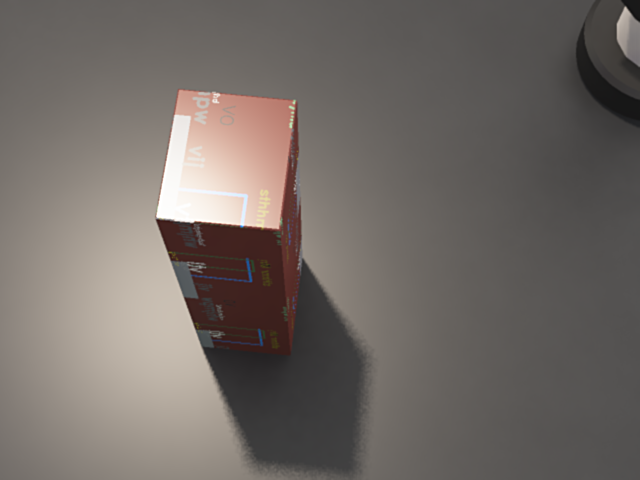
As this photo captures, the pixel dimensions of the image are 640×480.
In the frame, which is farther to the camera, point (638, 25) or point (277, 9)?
point (277, 9)

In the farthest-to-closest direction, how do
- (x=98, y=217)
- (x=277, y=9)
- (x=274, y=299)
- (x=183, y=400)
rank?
(x=277, y=9) → (x=98, y=217) → (x=183, y=400) → (x=274, y=299)

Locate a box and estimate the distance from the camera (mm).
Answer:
[234,217], 520 mm

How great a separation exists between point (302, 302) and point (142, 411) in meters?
0.129

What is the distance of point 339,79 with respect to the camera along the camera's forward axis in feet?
2.637

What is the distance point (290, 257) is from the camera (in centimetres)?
61.8

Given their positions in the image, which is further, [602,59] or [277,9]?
[277,9]

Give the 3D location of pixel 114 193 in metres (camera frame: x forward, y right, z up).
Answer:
(0.770, -0.146, 0.033)

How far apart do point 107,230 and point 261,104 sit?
254 mm

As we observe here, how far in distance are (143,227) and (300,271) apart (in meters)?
0.115

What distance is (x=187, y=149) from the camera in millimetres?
534

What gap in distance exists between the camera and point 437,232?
75.9 cm

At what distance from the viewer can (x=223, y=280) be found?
59.6 centimetres

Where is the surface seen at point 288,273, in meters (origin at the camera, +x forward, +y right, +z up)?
(0.614, -0.018, -0.019)

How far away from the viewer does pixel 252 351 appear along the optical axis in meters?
0.726

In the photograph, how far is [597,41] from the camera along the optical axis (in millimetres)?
776

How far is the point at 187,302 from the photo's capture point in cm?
64.0

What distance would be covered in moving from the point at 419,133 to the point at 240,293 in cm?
23.6
